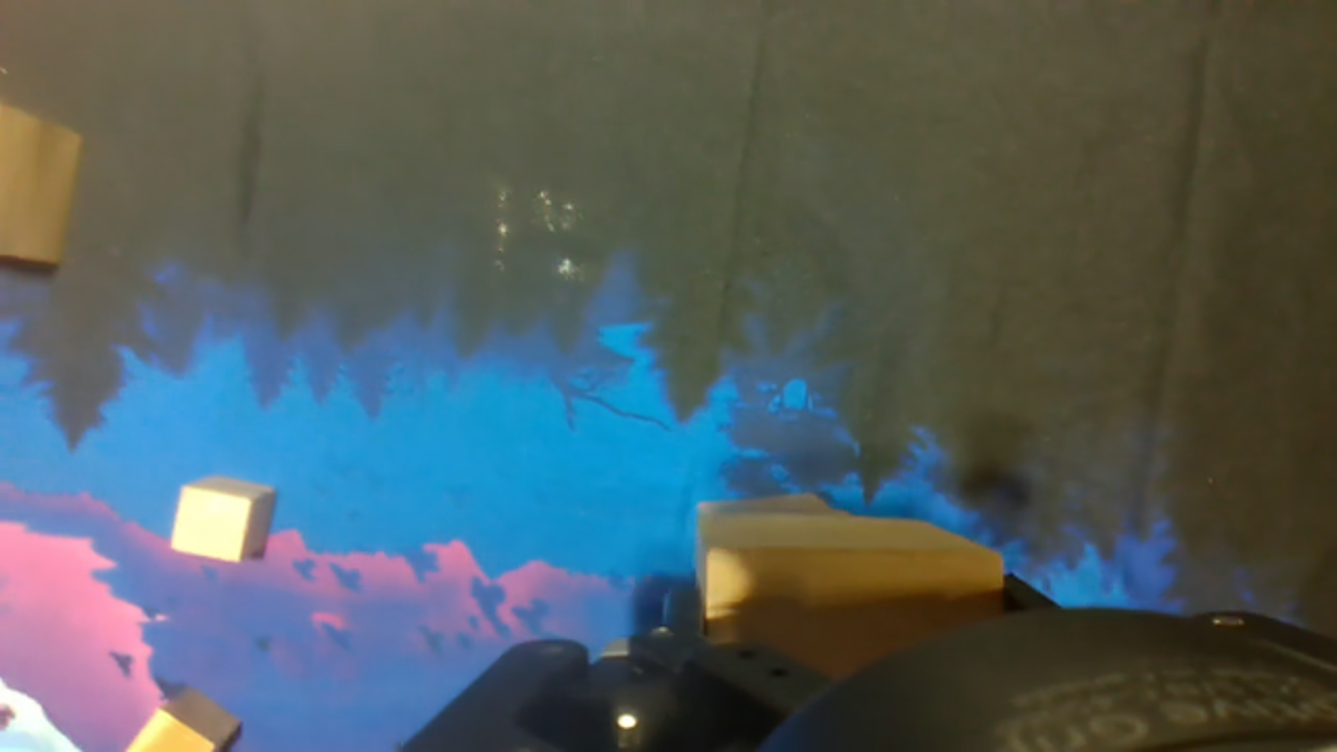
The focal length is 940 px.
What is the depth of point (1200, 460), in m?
0.468
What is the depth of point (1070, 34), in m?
0.460
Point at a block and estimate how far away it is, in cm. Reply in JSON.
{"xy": [224, 508], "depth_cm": 41.4}
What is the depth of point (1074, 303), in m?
0.463
